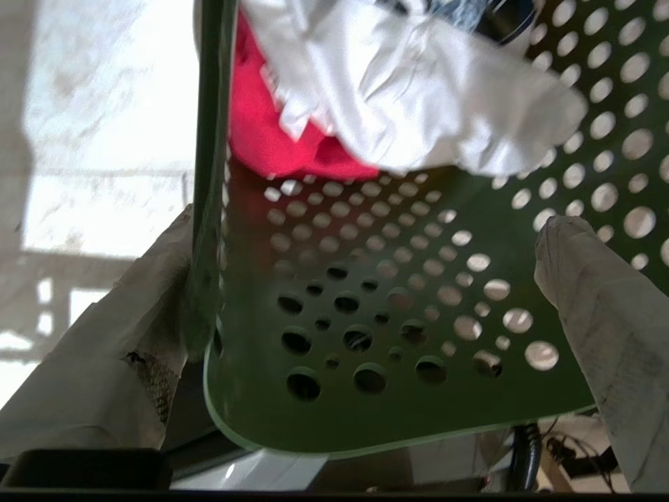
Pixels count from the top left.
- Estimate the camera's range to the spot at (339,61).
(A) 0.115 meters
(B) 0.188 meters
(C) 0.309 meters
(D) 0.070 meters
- C
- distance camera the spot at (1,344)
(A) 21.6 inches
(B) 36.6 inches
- A
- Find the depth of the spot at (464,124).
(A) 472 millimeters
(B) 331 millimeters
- B
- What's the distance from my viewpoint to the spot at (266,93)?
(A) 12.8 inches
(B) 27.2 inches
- A
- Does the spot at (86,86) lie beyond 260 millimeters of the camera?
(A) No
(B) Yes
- B
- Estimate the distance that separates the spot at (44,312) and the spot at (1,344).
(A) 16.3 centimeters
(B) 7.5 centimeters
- B
